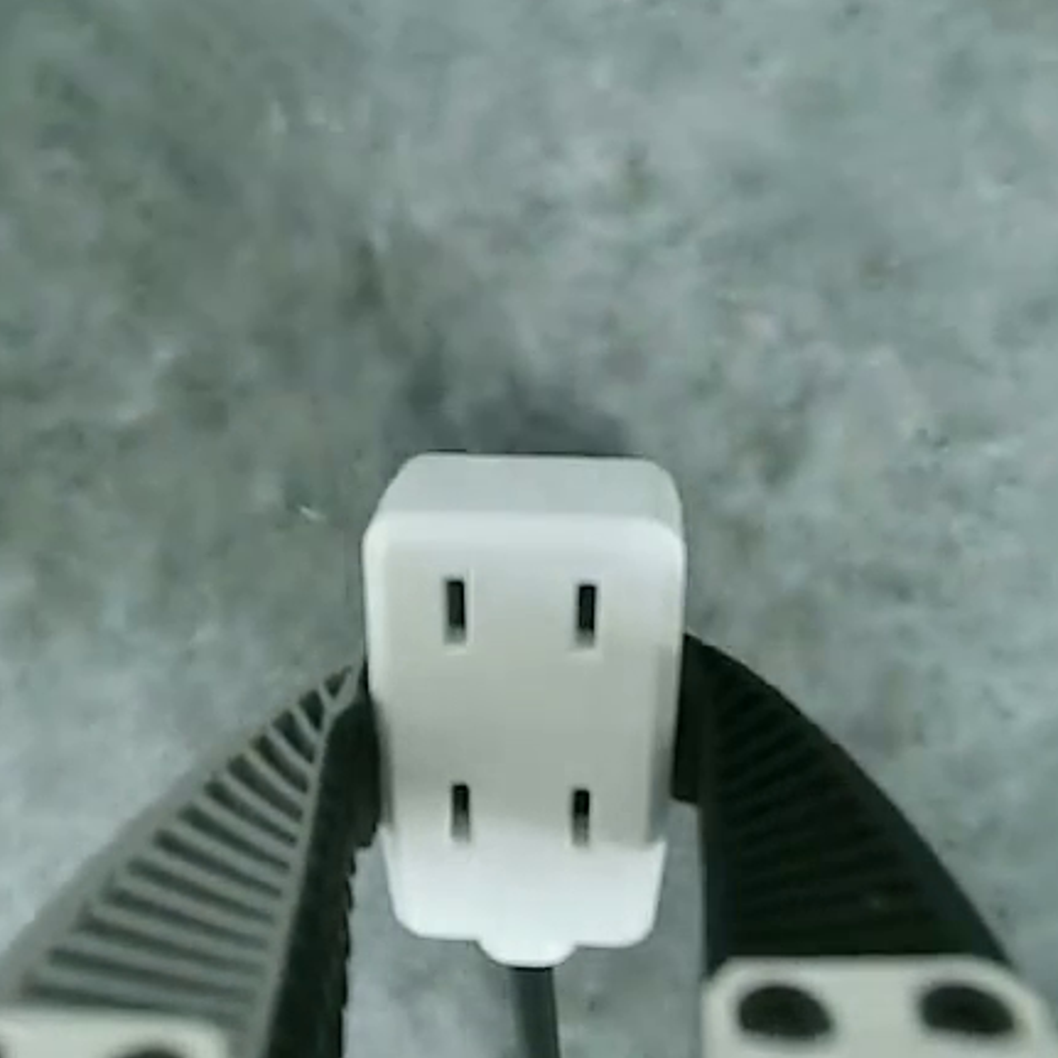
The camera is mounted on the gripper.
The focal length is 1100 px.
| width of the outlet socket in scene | 3.0 centimetres. |
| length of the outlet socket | 5.5 centimetres. |
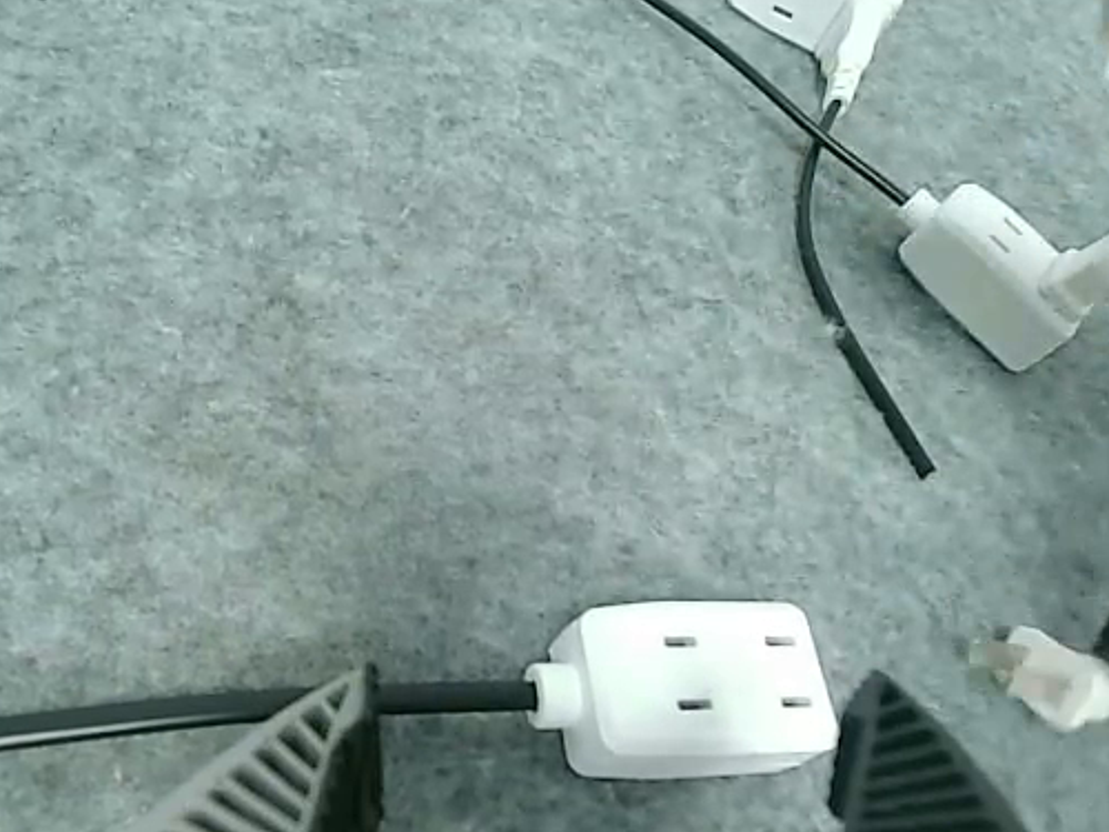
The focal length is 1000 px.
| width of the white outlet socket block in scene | 3.2 centimetres. |
